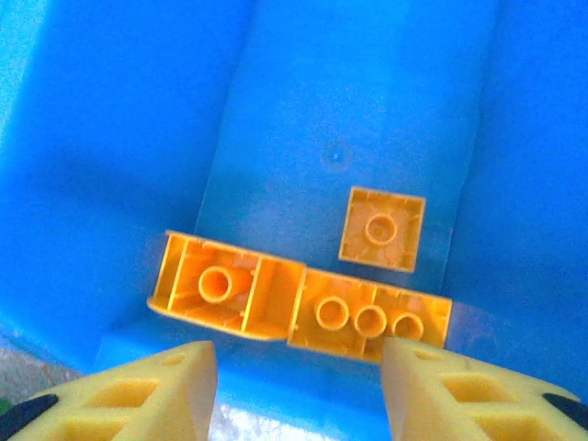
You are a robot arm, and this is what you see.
- How much reach is still needed along the approach axis to get level with the orange lego at (382, 220)?
- approximately 7.0 centimeters
- Please say if the orange lego at (382, 220) is on the left or right of the tool.
- right
- How much up or down, in tool terms, separates the jaws' aim from the orange lego at (382, 220)?
- 0.6 centimeters up
